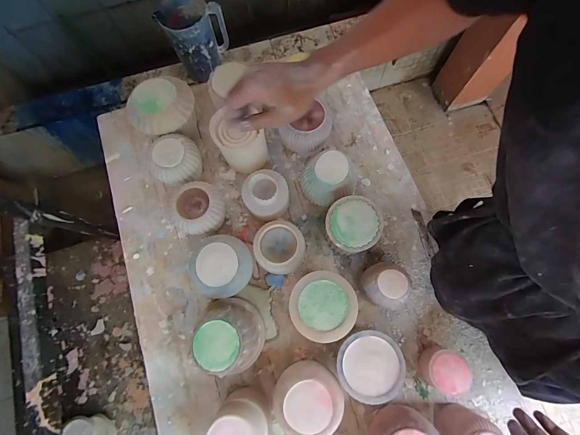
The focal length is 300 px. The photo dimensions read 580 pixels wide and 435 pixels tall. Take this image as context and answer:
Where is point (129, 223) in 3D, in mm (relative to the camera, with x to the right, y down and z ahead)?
(-320, 11, 606)

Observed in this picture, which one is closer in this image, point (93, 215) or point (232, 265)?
point (232, 265)

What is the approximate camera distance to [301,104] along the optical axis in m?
0.381

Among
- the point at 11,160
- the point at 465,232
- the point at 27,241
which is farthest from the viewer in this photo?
the point at 11,160

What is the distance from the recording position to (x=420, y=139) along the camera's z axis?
1440 millimetres

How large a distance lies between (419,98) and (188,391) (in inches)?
60.68

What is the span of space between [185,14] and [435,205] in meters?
1.231

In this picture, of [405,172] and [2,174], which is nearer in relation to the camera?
[405,172]

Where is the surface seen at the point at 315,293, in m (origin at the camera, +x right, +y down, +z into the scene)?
(0.040, 0.116, 0.466)

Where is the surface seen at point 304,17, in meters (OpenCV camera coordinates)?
(0.077, -1.039, 1.540)

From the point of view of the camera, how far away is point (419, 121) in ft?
4.783

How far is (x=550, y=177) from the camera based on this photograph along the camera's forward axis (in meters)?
0.247

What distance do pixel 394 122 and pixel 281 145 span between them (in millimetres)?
1022

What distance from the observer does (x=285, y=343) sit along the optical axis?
0.546 m

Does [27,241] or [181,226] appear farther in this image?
[27,241]

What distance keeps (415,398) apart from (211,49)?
1135 millimetres

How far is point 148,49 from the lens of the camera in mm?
1344

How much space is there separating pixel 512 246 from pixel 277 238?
340 mm

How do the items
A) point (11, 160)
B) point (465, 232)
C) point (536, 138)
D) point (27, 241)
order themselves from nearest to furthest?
point (536, 138) < point (465, 232) < point (27, 241) < point (11, 160)

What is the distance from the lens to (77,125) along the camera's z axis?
3.887ft

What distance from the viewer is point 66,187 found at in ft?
4.562

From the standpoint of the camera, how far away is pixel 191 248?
594 millimetres

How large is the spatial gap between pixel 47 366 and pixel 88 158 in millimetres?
995
